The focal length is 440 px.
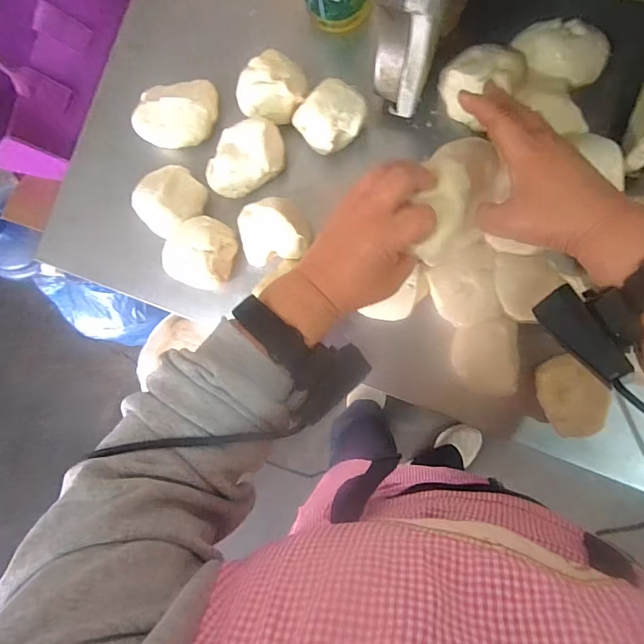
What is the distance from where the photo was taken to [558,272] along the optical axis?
395 millimetres

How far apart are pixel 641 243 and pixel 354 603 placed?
26.3 centimetres

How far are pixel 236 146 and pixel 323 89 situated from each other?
4.05 inches

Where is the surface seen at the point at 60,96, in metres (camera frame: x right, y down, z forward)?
(-0.340, -0.296, 0.575)

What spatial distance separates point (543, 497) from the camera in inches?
44.02

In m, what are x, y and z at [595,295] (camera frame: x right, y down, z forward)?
(0.178, -0.018, 0.284)

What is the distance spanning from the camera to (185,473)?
0.28 meters

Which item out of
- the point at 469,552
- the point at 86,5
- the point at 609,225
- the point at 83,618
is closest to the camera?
the point at 83,618

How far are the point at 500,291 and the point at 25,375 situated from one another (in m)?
1.64

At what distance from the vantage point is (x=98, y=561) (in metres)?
0.22

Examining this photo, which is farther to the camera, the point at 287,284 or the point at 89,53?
the point at 89,53

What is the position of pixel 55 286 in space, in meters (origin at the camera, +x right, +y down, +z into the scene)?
(-0.573, -0.081, 0.962)

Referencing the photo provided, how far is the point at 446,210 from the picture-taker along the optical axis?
345 mm

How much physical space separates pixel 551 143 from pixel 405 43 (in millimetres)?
160

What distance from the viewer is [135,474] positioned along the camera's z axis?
0.27 meters

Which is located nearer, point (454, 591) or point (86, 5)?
point (454, 591)

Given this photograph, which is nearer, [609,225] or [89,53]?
[609,225]

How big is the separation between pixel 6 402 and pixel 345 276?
1.63 metres

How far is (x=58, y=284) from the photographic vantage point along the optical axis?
3.147ft

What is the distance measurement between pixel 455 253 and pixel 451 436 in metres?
0.90

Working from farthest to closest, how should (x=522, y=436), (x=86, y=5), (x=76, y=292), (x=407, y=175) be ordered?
(x=76, y=292) → (x=86, y=5) → (x=522, y=436) → (x=407, y=175)

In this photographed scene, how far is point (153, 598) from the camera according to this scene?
0.22 meters

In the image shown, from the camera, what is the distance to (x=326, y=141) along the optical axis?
0.44 metres
